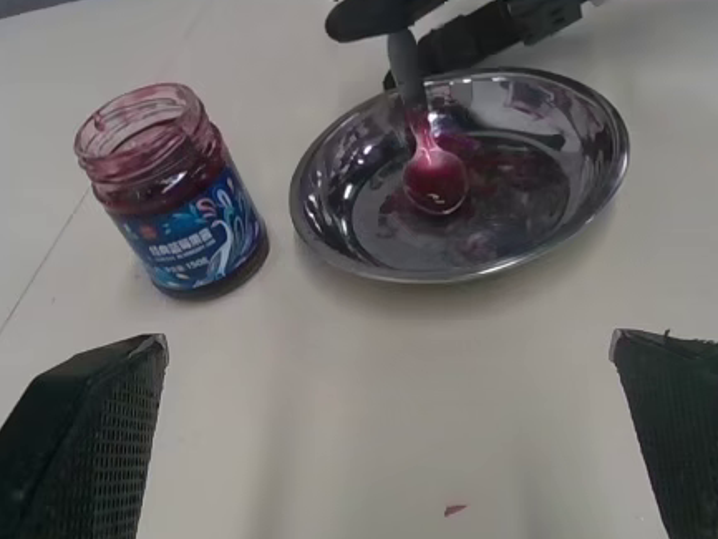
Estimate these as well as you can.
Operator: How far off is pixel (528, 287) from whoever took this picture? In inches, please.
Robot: Close to 9.9 in.
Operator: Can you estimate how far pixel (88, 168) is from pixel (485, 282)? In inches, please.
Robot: 6.2 in or so.
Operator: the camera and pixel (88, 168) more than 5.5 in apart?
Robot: Yep.
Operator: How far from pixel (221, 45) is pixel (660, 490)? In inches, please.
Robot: About 18.8 in apart.
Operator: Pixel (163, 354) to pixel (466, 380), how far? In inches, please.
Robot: Looks like 5.7 in.
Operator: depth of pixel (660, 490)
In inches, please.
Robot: Approximately 3.4 in.
